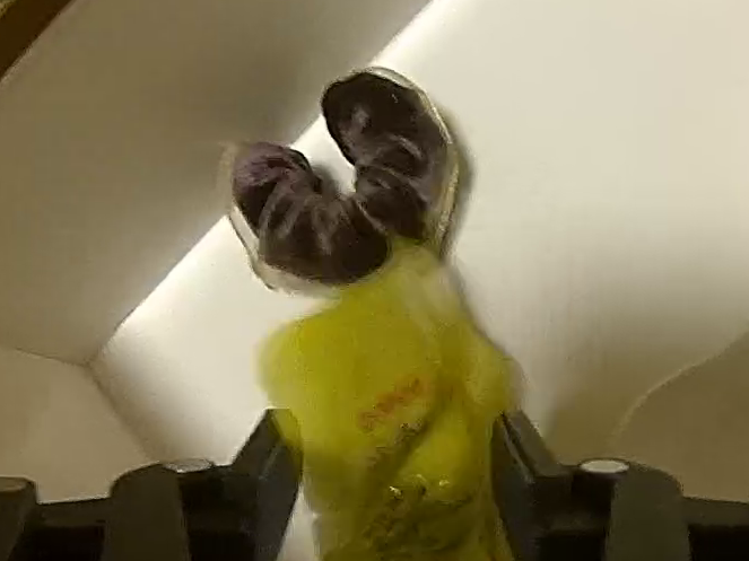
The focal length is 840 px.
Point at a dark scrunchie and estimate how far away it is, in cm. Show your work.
Pixel: (314, 233)
Edges: (248, 229), (448, 130)
Size in pixels = √((448 − 248)² + (229 − 130)²) = 223 px
Actual size ≈ 5.5 cm
Depth = focal length × actual size ÷ size in pixels = 840 × 5.5 ÷ 223 = 20.7 cm
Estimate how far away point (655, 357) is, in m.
0.21
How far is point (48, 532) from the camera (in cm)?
8.9
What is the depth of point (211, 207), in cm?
24.2
